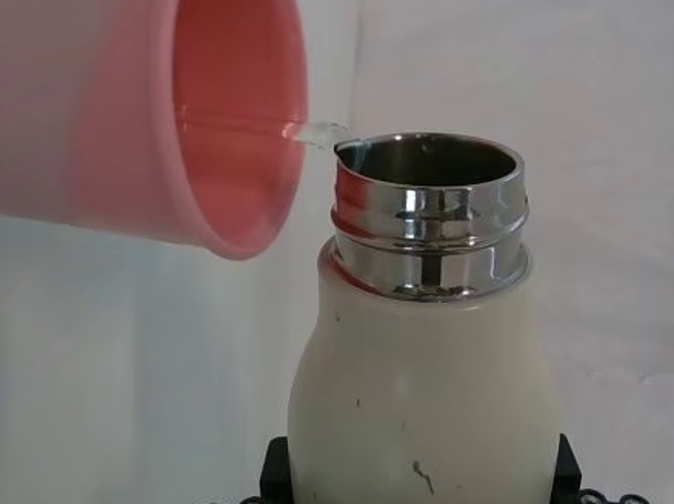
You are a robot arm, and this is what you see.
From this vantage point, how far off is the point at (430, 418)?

4.9 in

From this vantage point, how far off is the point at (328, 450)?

5.4 in

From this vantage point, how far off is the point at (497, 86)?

19.0 in

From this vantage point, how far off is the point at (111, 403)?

8.7 in

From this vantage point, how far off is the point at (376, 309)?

4.8 in

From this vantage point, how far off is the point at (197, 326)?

11.1 in

